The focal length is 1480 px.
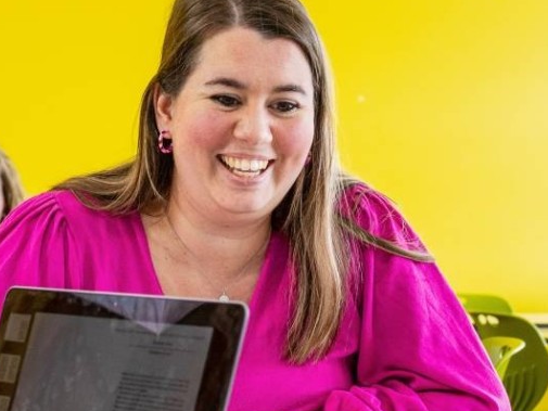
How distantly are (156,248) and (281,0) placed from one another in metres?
0.41

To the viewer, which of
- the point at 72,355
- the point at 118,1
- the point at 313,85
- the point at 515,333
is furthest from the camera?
the point at 118,1

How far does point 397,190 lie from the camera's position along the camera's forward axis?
22.5ft

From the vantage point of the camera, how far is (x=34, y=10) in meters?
6.18

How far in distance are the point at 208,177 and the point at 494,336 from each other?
2.74m

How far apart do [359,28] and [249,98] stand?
4.74 metres

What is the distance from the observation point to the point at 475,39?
7008mm

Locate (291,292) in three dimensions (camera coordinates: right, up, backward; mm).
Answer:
(24, -123, -2102)

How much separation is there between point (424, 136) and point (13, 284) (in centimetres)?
494

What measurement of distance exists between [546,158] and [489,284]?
0.67 meters

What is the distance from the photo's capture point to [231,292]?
2.14 m

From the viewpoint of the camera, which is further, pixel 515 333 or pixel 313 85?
pixel 515 333

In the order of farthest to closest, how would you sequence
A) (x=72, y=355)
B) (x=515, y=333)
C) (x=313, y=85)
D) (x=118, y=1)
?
(x=118, y=1), (x=515, y=333), (x=313, y=85), (x=72, y=355)

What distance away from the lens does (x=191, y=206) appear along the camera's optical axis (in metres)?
2.16

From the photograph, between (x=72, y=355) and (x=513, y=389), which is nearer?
(x=72, y=355)

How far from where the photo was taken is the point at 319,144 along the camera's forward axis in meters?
2.19

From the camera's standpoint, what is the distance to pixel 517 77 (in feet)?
23.3

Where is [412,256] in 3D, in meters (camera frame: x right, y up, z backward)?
(0.21, -0.08, -2.21)

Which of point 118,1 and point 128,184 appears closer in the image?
point 128,184

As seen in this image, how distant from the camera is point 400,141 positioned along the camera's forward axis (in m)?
6.85

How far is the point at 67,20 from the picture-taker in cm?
624

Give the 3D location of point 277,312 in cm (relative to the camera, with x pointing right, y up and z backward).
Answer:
(0, -15, -209)

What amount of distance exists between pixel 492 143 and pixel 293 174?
4997 millimetres
